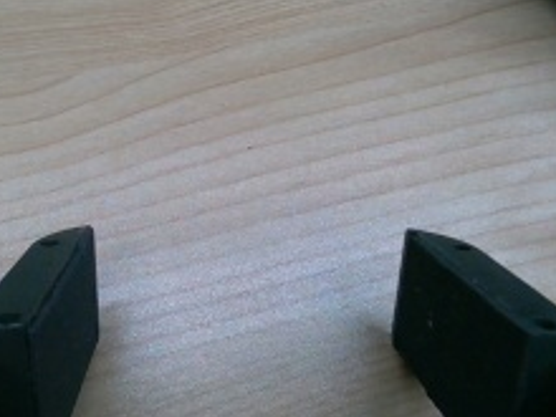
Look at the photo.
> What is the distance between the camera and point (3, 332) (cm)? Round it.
6
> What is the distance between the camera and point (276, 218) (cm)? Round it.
13
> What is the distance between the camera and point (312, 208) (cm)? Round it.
13
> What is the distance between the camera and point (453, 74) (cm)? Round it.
16
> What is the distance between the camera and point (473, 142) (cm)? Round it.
15
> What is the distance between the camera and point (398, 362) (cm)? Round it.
11
